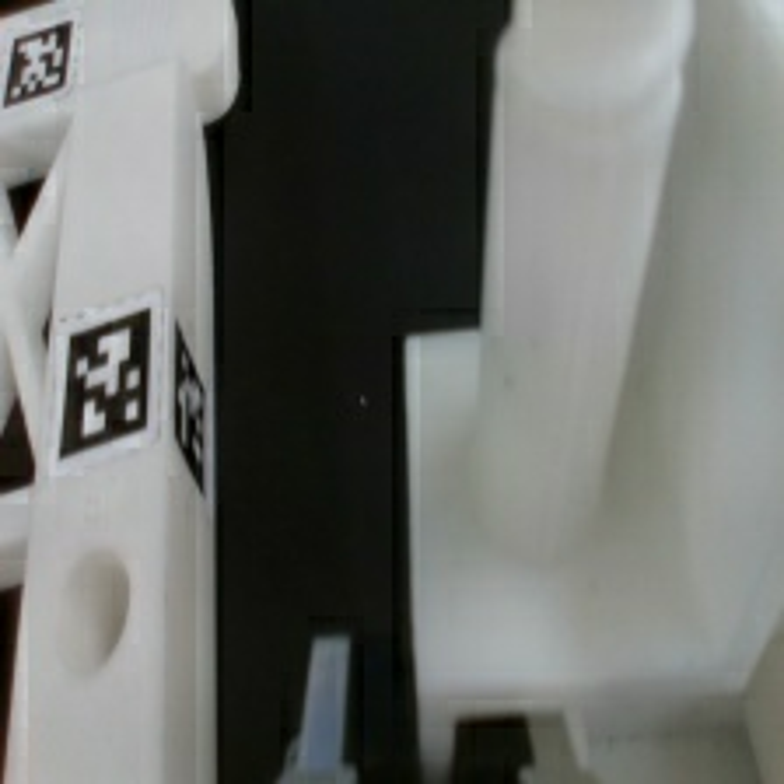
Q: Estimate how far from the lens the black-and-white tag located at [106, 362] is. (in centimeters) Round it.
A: 13 centimeters.
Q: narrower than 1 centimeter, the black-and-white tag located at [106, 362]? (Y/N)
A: N.
